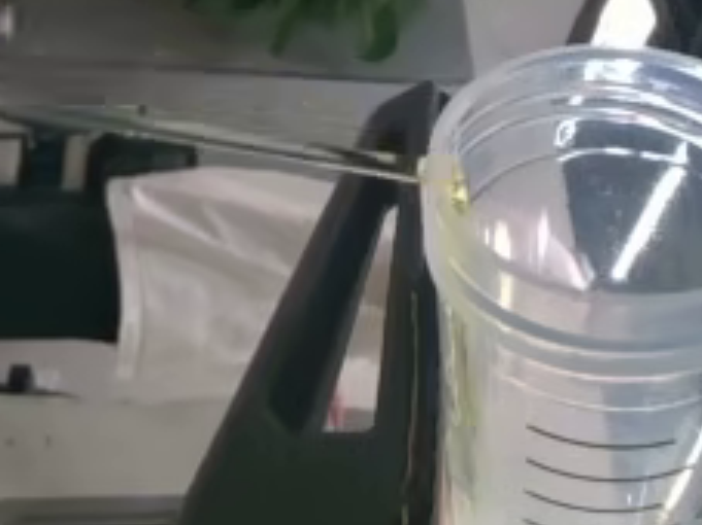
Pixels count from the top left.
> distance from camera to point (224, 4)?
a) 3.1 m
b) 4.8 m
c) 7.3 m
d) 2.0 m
a
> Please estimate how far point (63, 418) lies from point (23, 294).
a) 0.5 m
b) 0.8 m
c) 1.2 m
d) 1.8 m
a
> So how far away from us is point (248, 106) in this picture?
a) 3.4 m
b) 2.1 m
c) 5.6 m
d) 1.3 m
a
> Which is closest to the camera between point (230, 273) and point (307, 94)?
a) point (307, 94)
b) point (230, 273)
b
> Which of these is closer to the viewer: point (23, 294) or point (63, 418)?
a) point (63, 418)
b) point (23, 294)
b
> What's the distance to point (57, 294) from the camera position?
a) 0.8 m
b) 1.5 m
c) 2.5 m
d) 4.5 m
b
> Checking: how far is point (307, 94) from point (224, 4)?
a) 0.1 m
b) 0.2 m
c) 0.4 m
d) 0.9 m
c
